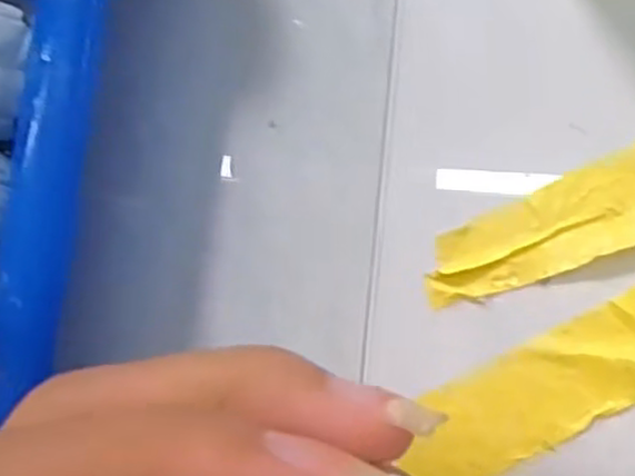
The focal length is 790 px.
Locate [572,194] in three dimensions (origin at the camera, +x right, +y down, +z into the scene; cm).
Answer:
(5.0, -0.9, 14.8)

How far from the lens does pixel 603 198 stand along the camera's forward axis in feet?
0.477

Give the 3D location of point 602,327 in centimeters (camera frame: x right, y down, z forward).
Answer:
(5.4, 1.7, 14.2)

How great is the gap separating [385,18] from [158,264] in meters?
0.066

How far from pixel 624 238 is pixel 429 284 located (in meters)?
0.038

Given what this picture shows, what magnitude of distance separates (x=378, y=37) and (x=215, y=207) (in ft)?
0.156

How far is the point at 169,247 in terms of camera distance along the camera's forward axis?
159 millimetres

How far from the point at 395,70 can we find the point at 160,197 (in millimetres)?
52

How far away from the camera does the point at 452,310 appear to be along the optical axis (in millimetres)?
149

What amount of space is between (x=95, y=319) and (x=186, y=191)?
3.0cm

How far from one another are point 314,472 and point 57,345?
0.073 meters

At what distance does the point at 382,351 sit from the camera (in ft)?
0.499

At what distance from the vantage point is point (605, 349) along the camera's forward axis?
140mm

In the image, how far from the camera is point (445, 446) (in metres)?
0.147

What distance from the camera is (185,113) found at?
161 mm

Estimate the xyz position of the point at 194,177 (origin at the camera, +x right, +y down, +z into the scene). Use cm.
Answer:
(-2.2, -1.1, 16.2)

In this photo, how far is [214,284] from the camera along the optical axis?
16.3 centimetres

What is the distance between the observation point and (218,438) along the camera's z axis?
0.087 metres
